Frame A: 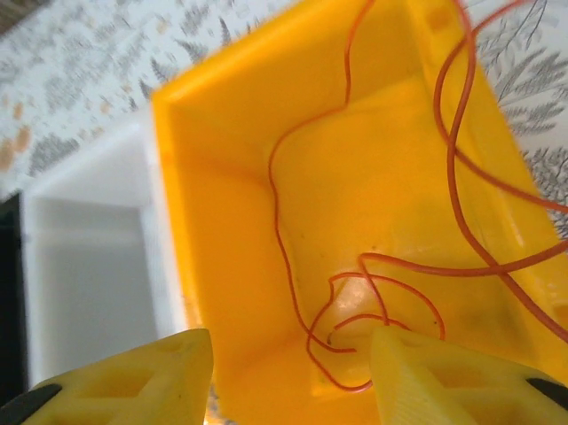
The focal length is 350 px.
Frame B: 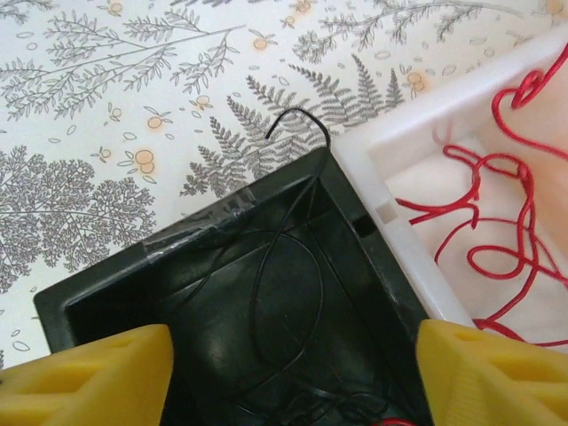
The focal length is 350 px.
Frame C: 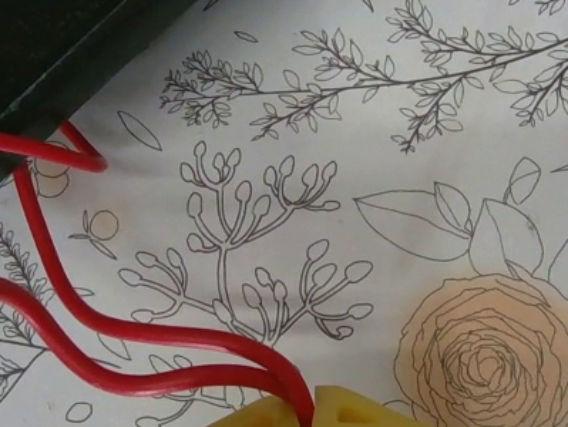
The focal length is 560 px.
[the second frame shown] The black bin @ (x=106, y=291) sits 124 mm from the camera.
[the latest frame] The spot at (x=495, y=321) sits 115 mm from the camera.
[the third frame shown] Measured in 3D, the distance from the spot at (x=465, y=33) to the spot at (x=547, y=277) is 56 mm.
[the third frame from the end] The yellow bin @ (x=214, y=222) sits 152 mm from the camera.
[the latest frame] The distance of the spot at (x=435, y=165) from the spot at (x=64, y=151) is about 75 mm.
